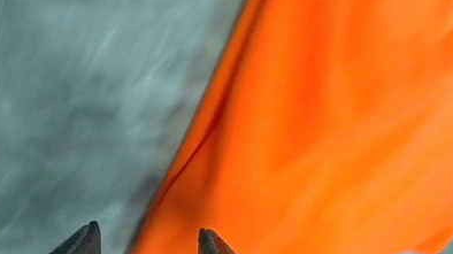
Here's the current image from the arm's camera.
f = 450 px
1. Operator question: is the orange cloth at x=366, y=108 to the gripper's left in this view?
no
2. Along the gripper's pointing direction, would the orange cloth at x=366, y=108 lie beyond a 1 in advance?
yes
